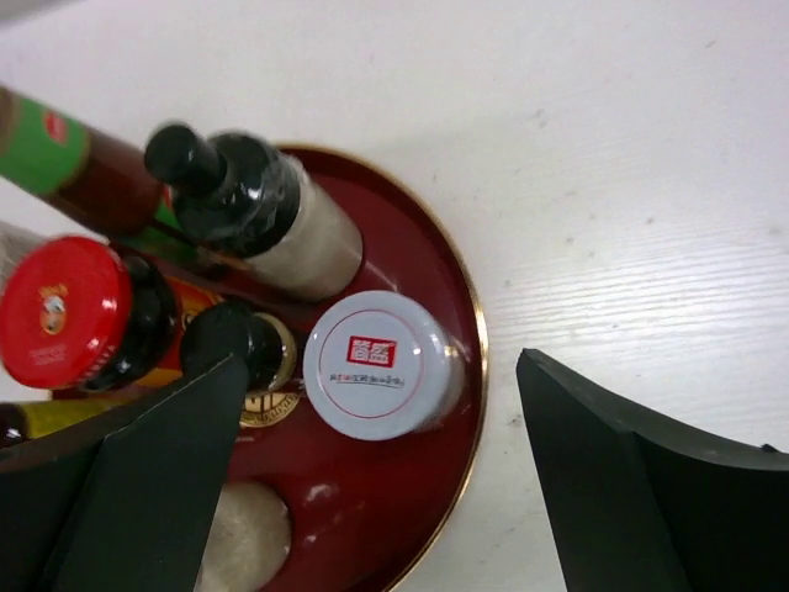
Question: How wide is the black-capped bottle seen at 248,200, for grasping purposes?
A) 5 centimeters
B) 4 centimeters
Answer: A

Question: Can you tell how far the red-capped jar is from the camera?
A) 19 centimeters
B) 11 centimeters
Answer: A

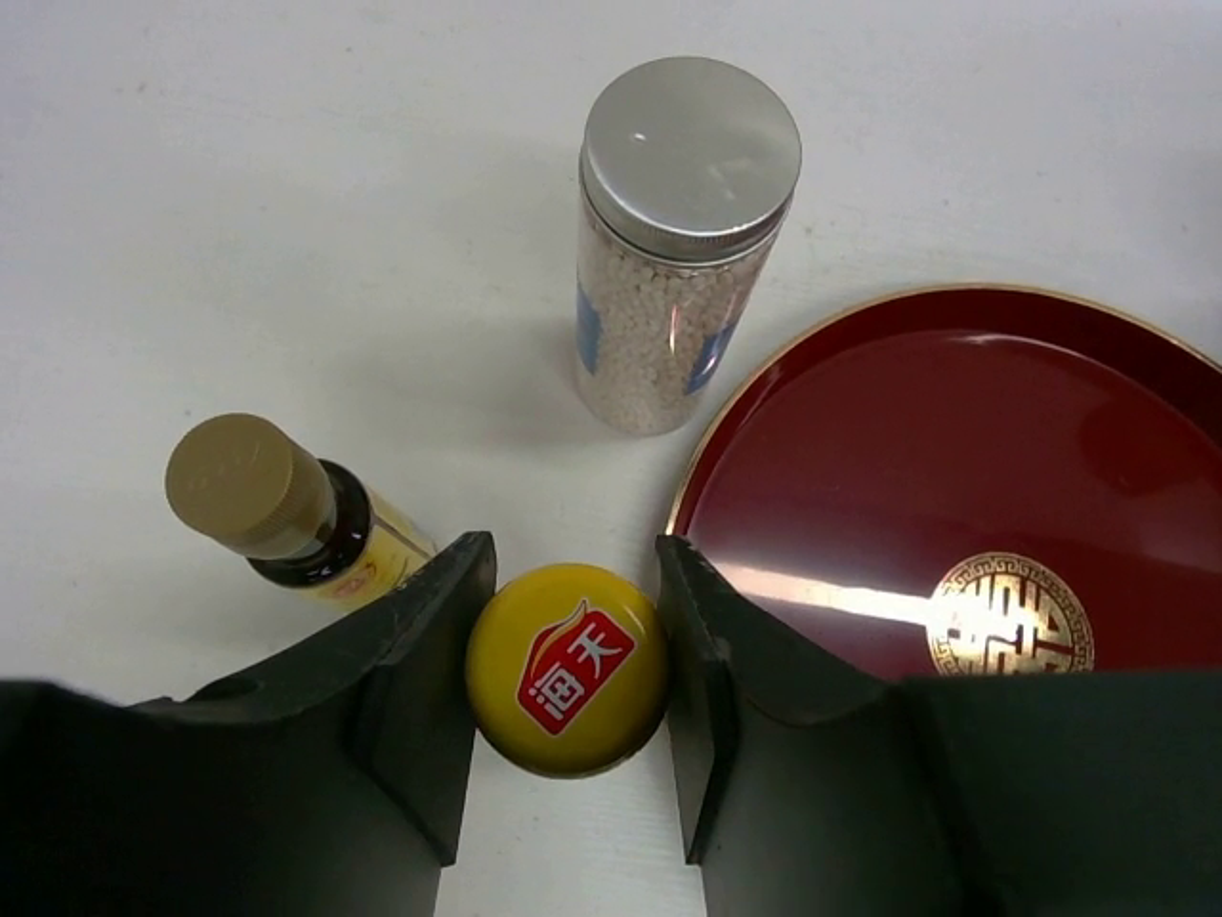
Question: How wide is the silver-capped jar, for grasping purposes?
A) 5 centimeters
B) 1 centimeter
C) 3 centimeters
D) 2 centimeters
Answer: A

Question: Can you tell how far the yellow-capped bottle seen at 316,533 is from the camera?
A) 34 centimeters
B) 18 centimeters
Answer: B

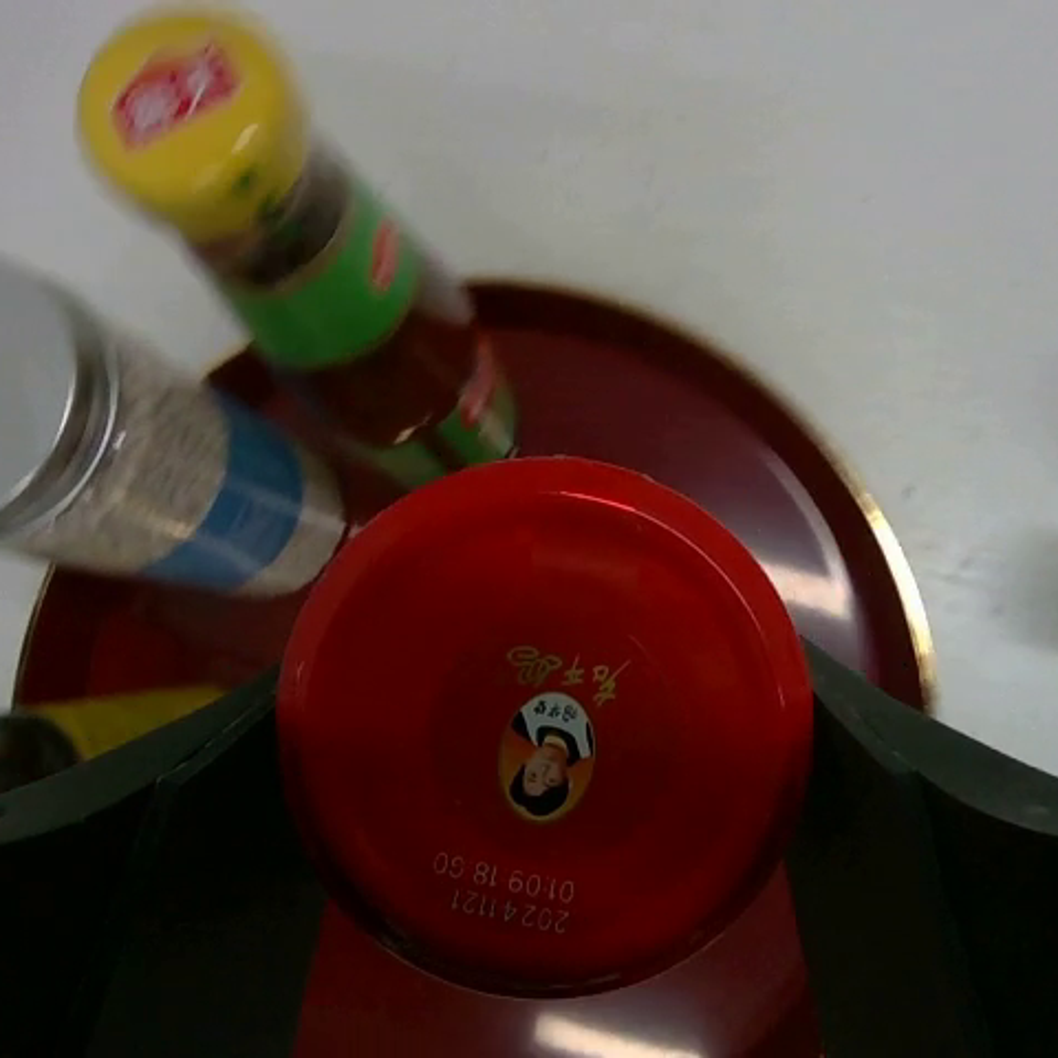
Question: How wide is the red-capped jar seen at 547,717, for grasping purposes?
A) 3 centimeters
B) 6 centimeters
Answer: B

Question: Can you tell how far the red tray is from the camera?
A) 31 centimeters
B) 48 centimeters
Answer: A

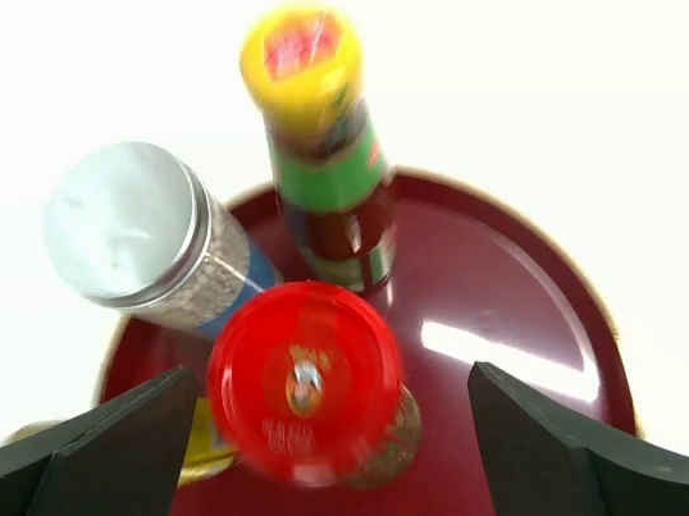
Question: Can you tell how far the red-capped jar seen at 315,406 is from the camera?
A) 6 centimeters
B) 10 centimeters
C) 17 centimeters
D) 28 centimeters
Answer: C

